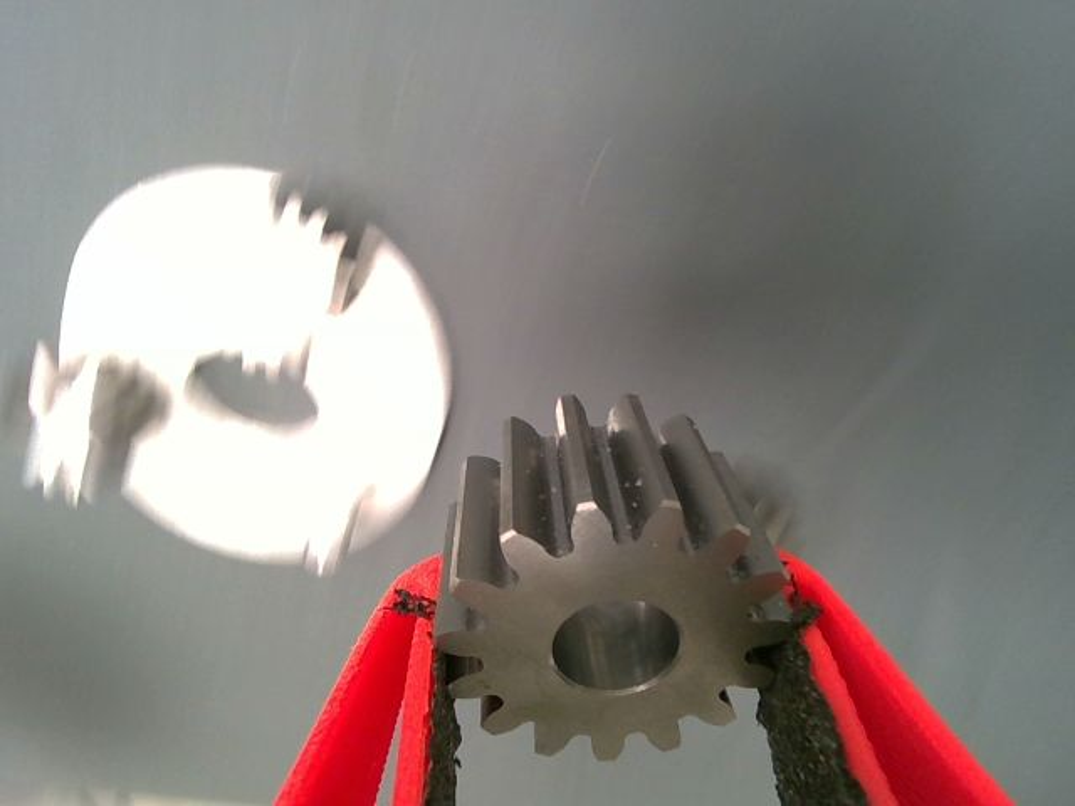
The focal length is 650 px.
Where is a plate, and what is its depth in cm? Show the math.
Pixel: (252, 361)
Edges: (64, 302), (443, 427)
Apparent span = √((443 - 64)² + (427 - 302)²) = 399 px
True span ≈ 13.3 cm
Distance = focal length × true span / apparent span = 650 × 13.3 / 399 = 21.7 cm
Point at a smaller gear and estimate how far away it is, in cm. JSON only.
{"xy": [612, 632], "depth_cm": 8.3}
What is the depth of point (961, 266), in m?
0.214
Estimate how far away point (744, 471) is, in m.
0.250
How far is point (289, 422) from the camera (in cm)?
23.7
